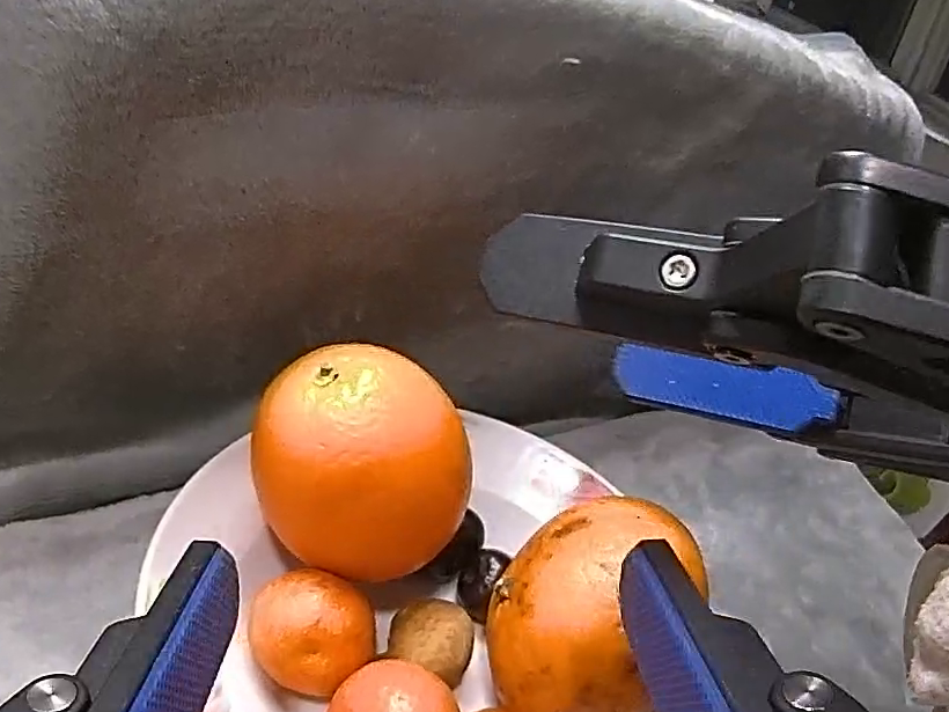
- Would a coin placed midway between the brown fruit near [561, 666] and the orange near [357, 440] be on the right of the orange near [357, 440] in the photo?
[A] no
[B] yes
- [B] yes
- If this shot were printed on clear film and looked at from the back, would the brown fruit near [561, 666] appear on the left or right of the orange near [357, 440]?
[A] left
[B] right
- [A] left
